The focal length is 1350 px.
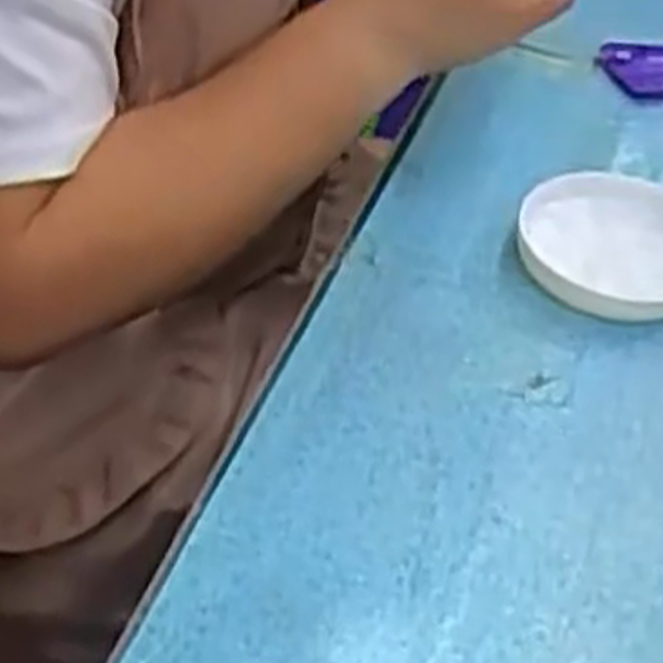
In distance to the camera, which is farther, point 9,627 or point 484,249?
point 9,627

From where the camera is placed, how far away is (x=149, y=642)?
47.3cm

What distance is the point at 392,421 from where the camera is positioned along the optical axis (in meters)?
0.563

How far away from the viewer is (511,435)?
22.23 inches

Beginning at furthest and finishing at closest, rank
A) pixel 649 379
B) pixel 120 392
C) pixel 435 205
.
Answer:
1. pixel 120 392
2. pixel 435 205
3. pixel 649 379

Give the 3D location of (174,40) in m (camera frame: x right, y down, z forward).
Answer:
(-0.079, -0.148, 0.676)

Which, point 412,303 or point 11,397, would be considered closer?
point 412,303

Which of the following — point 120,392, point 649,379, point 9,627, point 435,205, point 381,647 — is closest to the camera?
point 381,647

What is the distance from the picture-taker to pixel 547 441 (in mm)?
566

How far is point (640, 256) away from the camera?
2.083 ft

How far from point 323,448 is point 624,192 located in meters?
0.222

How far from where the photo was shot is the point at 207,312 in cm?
76.3

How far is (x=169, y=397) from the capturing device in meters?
0.750

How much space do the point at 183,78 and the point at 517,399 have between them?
244mm

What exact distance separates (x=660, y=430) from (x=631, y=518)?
53 mm

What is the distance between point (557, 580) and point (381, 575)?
0.065 meters

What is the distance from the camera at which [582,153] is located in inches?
27.79

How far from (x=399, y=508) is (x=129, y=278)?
17.3cm

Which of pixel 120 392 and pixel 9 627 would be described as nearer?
pixel 120 392

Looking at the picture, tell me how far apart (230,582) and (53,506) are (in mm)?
271

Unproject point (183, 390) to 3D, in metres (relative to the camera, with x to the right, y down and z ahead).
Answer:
(-0.082, 0.033, 0.747)

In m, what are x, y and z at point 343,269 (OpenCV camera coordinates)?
(0.005, -0.029, 0.636)

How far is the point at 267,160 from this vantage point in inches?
25.10
